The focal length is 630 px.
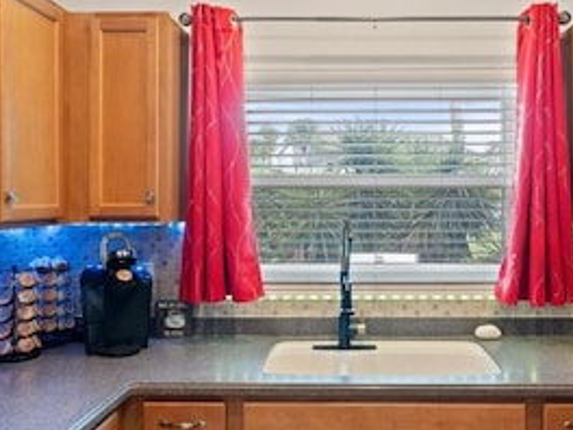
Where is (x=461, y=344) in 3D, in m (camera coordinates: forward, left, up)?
(2.38, -0.67, -0.49)

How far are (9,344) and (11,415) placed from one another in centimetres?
58

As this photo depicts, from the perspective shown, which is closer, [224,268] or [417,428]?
[417,428]

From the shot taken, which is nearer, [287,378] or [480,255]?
[287,378]

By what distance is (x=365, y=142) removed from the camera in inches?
102

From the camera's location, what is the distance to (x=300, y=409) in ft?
6.32

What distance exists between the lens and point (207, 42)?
2.34 meters

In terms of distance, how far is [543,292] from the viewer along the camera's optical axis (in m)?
2.24

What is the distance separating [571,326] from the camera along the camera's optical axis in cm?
240

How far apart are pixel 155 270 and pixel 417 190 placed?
111cm

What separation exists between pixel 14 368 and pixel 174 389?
0.57m

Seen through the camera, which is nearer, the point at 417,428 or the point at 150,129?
the point at 417,428

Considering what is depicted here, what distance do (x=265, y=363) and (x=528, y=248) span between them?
103 cm

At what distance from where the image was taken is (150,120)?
2263 millimetres

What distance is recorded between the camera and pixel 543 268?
87.7 inches

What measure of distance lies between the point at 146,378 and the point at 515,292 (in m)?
1.32

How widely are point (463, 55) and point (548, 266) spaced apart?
888 mm

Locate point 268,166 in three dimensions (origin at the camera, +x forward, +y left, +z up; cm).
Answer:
(263, 7, 21)

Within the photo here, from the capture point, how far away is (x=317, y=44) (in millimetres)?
2519

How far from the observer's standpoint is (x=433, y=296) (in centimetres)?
248

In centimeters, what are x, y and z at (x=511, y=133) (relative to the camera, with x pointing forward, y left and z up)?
(249, -92, 33)
